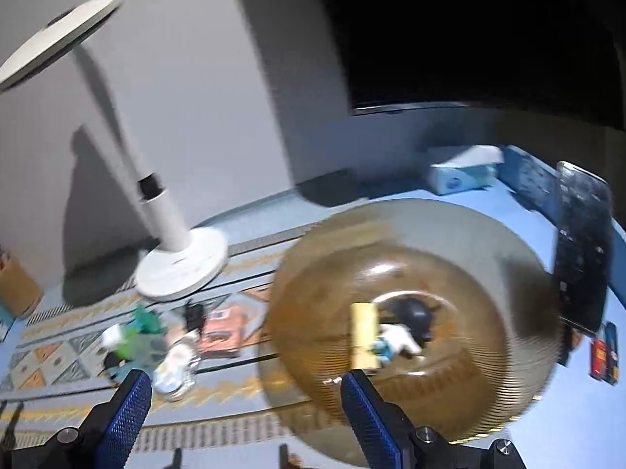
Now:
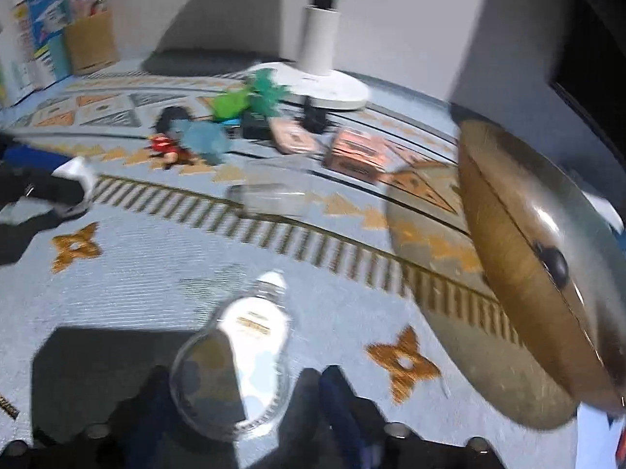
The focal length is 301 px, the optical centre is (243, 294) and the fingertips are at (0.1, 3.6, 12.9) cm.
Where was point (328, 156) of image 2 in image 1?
[201, 355]
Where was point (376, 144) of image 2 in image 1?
[231, 320]
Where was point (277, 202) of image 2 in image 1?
[188, 410]
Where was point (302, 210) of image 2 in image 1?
[204, 408]
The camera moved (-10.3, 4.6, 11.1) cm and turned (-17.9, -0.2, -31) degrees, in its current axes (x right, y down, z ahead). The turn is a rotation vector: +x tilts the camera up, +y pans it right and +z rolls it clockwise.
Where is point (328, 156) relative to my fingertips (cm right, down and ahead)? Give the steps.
Match in image 1: (201, 355)
Lens distortion: too large to triangulate
Depth by eye ~ 20.8 cm
Right of the camera ~ 6.6 cm
Down from the camera ~ -10.7 cm
From the fingertips = (right, down, depth) - fingertips = (6.6, -10.7, 20.8) - (0.1, 3.6, 12.9) = (6.5, -14.3, 7.9) cm
Between the fingers? no
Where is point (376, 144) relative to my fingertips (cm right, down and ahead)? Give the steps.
Match in image 1: (231, 320)
Lens distortion: too large to triangulate
Depth by eye ~ 20.8 cm
Right of the camera ~ 11.0 cm
Down from the camera ~ -12.4 cm
From the fingertips = (right, down, depth) - fingertips = (11.0, -12.4, 20.8) - (0.1, 3.6, 12.9) = (10.9, -16.0, 7.9) cm
Between the fingers? no
